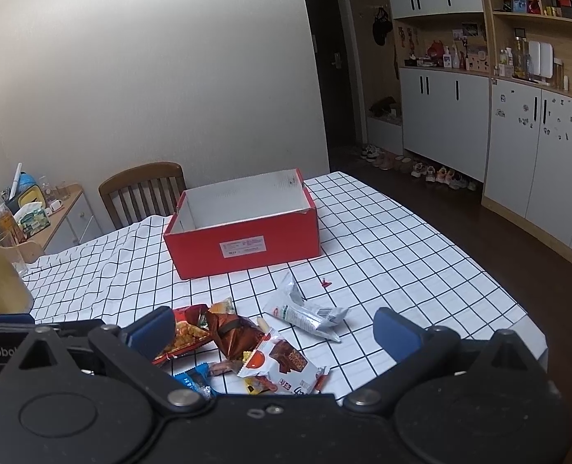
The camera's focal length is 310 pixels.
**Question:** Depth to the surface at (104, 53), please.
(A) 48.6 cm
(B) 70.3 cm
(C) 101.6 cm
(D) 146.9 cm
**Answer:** (C) 101.6 cm

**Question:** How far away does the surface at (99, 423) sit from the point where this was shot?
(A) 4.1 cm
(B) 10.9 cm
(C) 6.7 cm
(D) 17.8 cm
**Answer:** (A) 4.1 cm

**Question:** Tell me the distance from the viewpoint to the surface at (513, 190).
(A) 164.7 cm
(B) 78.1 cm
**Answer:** (A) 164.7 cm

